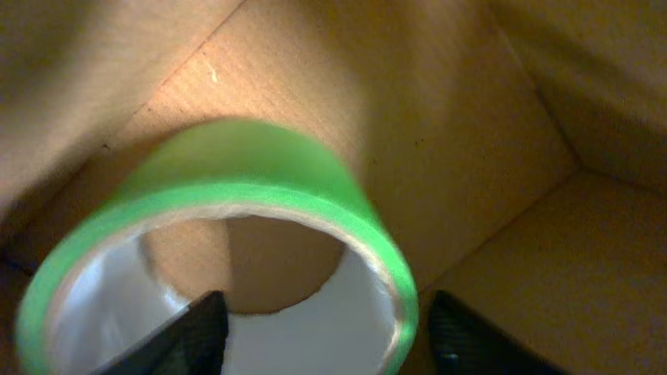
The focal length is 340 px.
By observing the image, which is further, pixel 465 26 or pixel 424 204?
pixel 424 204

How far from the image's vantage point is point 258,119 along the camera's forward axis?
114 millimetres

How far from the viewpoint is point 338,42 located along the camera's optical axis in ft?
0.362

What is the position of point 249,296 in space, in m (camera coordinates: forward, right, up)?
(0.139, -0.035, -0.044)

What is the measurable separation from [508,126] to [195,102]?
0.114 metres

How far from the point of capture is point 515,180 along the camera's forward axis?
0.138 metres

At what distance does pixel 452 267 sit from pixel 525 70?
84mm

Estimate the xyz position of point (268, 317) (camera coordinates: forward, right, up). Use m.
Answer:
(0.141, -0.028, -0.054)

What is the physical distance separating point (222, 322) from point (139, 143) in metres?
0.067

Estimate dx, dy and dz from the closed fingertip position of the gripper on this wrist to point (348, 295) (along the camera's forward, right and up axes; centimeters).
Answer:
(3.4, 0.6, -0.7)

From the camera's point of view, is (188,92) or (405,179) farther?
(405,179)

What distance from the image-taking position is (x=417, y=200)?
0.135m

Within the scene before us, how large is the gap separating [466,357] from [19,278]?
0.490ft

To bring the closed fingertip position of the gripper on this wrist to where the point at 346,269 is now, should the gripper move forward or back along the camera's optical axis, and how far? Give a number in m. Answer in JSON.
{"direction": "forward", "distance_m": 0.040}

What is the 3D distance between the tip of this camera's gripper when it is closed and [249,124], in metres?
0.061

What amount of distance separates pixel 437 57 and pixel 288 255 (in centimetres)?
9.2

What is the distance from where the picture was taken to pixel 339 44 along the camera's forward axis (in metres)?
0.111

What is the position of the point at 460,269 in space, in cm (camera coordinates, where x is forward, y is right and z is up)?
(14.5, 5.4, -3.5)

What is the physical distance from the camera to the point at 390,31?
0.112 m

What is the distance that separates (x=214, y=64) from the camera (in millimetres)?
107

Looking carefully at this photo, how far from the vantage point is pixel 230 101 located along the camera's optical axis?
0.368 feet

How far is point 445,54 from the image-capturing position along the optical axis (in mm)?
117

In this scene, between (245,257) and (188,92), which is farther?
(245,257)

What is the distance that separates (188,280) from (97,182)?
0.158 ft

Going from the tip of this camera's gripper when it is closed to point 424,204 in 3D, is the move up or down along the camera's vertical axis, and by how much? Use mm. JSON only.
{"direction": "up", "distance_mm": 27}
